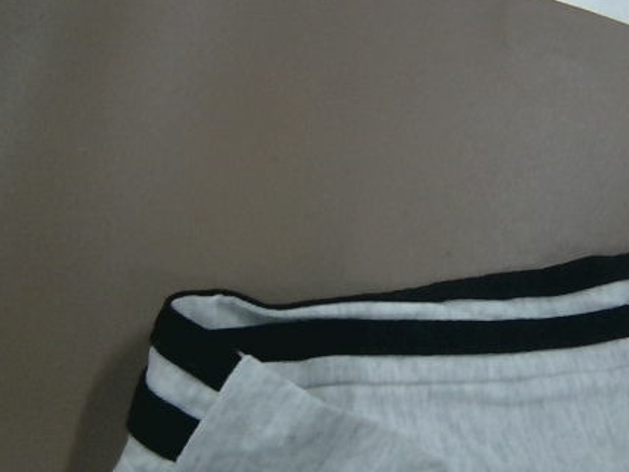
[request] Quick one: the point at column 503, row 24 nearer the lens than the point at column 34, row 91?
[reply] no
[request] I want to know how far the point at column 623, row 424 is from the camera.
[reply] 9.0 in
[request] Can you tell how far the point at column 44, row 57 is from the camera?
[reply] 9.9 in
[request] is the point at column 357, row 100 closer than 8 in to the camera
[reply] no
